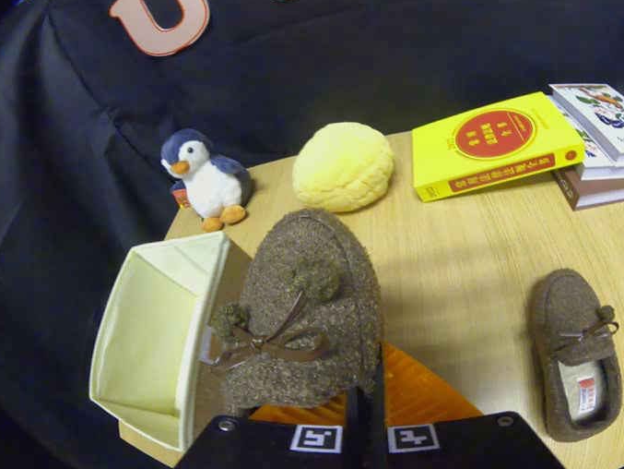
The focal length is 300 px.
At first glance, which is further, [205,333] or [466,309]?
[466,309]

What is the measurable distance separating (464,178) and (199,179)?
1.543 feet

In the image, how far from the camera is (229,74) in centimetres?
63.2

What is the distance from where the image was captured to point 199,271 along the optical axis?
0.40 metres

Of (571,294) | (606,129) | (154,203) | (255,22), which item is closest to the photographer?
(571,294)

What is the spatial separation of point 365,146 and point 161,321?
1.418 ft

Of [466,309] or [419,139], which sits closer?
[466,309]

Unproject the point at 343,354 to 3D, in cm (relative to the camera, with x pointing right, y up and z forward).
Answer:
(1.1, -5.4, 11.1)

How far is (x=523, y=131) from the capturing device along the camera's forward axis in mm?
353

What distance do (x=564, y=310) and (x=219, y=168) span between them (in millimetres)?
595

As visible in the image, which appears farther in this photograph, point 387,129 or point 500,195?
point 387,129

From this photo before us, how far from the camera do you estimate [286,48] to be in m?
0.54

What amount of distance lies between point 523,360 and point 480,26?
2.146ft

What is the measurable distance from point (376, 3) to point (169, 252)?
604 millimetres

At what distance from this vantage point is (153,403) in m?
0.32

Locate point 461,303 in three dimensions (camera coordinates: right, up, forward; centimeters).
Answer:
(18.0, -10.0, 33.2)

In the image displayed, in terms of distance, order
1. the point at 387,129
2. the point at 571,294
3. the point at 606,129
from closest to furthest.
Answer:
the point at 571,294 → the point at 606,129 → the point at 387,129

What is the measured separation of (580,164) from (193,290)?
63.6cm

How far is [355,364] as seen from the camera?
0.353ft

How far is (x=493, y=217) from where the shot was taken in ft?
1.25

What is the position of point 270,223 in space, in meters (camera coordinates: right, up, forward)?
(-0.079, 0.022, 0.569)

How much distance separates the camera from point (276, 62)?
57.8 centimetres

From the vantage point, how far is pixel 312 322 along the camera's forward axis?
4.79 inches
